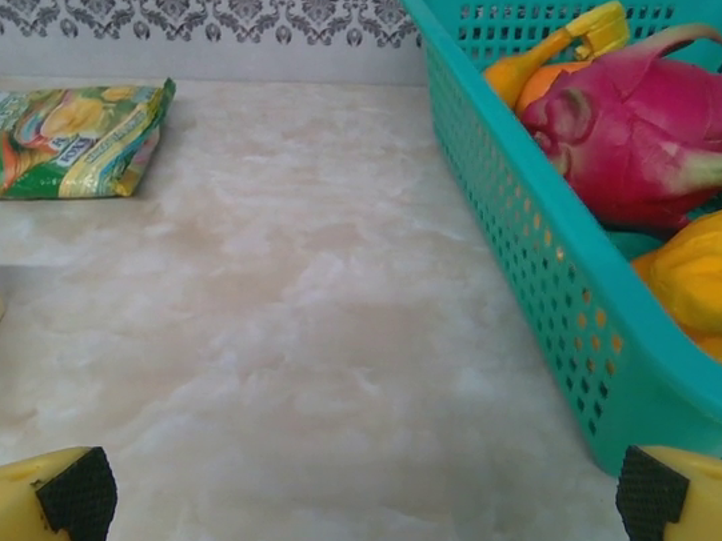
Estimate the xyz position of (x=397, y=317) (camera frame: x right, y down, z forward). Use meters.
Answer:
(0.018, 0.024, 0.268)

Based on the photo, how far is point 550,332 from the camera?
0.227 metres

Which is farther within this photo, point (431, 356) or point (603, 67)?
point (603, 67)

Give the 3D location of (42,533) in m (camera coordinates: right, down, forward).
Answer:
(-0.046, 0.038, 0.074)

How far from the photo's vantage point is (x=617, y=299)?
13.5 centimetres

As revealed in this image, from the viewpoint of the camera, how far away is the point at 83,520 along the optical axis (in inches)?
3.32

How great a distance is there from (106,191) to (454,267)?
0.213m

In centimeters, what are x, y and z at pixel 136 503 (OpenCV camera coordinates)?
(-8.4, 8.7, 19.4)

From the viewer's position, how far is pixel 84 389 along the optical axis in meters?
0.229

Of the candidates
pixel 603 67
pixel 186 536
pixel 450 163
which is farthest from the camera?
pixel 450 163

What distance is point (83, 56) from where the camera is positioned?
453mm

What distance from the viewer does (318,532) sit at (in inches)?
7.42

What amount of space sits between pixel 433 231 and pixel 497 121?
0.399ft

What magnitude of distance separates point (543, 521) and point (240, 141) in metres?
0.317

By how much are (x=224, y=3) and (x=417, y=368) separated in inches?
13.75

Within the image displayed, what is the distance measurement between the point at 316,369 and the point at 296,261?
0.249 feet

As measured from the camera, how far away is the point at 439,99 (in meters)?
0.338

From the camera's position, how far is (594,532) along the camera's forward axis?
0.627 ft

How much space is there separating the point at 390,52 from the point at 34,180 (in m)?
0.297

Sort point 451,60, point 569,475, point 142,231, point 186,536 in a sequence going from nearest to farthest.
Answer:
point 186,536, point 569,475, point 451,60, point 142,231

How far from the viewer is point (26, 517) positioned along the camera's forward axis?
0.071 metres

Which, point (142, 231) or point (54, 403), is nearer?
point (54, 403)
